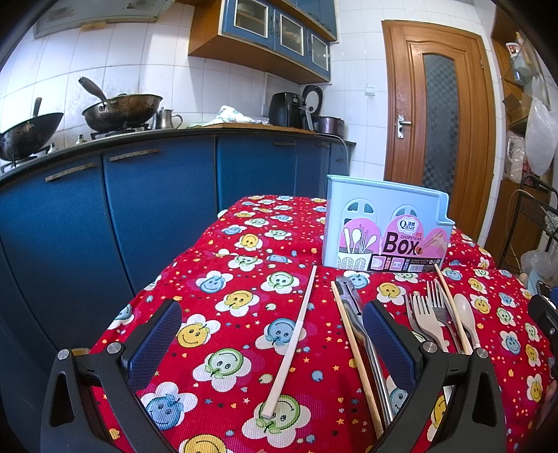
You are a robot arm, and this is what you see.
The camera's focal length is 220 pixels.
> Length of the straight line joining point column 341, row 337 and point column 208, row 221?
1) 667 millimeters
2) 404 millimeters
1) 667 millimeters
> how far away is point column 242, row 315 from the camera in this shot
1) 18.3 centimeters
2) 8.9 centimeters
1) 18.3 centimeters
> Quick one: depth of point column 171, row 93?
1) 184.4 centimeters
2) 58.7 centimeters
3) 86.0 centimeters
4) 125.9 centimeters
3) 86.0 centimeters
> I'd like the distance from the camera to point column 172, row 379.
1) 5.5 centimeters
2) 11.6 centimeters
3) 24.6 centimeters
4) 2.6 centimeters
2) 11.6 centimeters
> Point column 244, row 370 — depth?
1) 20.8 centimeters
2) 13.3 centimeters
2) 13.3 centimeters
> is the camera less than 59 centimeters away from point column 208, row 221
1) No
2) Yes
1) No
